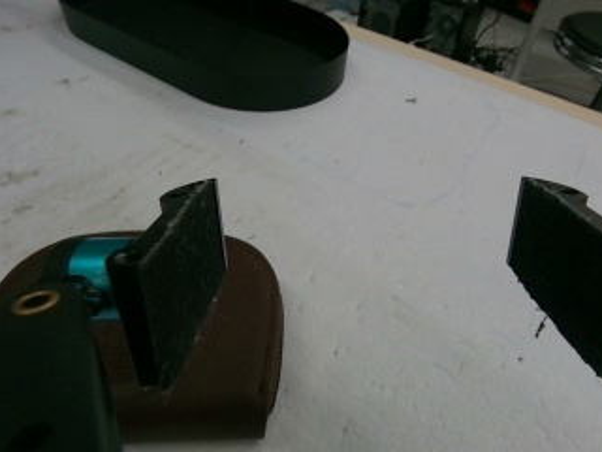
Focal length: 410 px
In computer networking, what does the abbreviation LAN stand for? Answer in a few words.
Local area network

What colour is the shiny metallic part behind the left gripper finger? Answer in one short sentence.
The shiny metallic part is teal.

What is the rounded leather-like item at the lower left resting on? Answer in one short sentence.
It is resting on the tabletop.

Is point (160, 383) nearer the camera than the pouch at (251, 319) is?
Yes

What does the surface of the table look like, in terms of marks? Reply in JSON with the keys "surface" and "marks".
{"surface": "table", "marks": "smudges, scuffs and small dark specks"}

